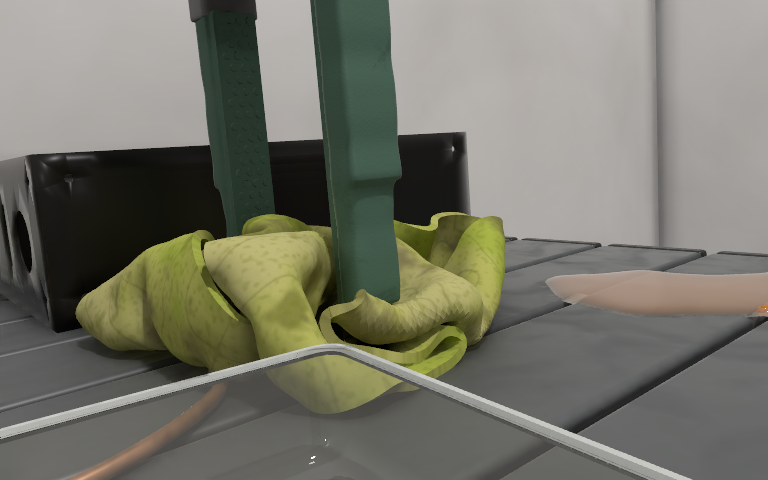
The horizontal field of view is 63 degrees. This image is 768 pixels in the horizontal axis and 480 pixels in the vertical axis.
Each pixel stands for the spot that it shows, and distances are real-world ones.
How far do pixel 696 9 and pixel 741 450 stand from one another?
1100 mm

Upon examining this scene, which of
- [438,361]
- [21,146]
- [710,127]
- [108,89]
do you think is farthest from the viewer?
[710,127]

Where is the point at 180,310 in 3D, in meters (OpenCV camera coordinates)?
(-0.055, 0.019, 0.172)

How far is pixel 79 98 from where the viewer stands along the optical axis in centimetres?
50.8

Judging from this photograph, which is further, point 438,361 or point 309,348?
point 438,361

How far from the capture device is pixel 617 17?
1.010m

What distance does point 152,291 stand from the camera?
7.39 inches

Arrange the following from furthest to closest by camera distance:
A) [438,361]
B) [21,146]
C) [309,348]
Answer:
[21,146]
[438,361]
[309,348]

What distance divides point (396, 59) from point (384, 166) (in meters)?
0.571

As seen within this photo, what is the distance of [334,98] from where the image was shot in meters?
0.173

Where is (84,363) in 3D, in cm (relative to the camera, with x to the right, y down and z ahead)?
(-9.8, 4.0, 20.6)

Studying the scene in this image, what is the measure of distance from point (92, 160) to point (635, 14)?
1.014 m

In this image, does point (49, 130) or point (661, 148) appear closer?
point (49, 130)

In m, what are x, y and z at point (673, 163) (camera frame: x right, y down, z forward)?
(0.505, -0.134, 1.099)

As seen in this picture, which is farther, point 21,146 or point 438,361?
point 21,146

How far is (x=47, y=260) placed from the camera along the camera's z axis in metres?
0.244

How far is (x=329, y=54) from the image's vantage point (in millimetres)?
172

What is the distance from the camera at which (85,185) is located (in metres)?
0.251

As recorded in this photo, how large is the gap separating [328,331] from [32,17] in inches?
17.92

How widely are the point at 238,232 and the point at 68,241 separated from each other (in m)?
0.073

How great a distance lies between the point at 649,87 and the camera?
108.7 cm

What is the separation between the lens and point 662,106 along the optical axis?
1.100 meters

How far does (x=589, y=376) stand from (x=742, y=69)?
102.5cm
